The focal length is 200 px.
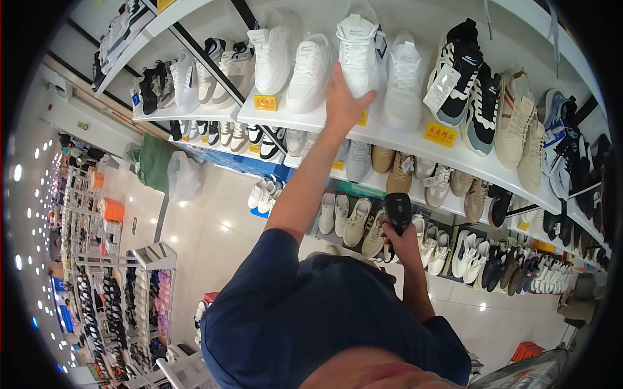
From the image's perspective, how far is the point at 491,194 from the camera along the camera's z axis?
0.663 meters

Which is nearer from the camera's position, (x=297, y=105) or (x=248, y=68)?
(x=297, y=105)

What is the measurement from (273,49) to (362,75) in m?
0.228

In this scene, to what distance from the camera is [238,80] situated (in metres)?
0.521

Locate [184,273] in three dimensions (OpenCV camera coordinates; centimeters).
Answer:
(-144.6, 83.7, 175.9)

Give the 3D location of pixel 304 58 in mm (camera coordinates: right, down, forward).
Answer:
(-25, -346, 405)

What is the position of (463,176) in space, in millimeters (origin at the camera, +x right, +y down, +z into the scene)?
(601, -90, 640)

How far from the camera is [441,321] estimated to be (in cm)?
33.5

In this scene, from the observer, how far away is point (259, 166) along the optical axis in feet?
4.486

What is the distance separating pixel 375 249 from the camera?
979 millimetres

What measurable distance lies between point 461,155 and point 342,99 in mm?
309

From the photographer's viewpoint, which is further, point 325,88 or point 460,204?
point 460,204

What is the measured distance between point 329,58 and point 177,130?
1.223 m

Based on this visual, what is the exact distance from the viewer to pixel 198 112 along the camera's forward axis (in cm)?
59.8

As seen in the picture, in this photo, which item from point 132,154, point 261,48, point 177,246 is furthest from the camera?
point 177,246

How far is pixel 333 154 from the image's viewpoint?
389 mm

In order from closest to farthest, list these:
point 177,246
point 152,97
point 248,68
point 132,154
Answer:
point 248,68
point 152,97
point 132,154
point 177,246

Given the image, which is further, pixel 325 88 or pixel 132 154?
pixel 132 154

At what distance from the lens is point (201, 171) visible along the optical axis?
194.3 cm

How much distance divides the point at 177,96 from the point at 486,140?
1.027m

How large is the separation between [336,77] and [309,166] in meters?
0.206

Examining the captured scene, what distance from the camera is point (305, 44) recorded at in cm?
38.8

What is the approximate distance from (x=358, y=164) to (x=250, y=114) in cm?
45.0
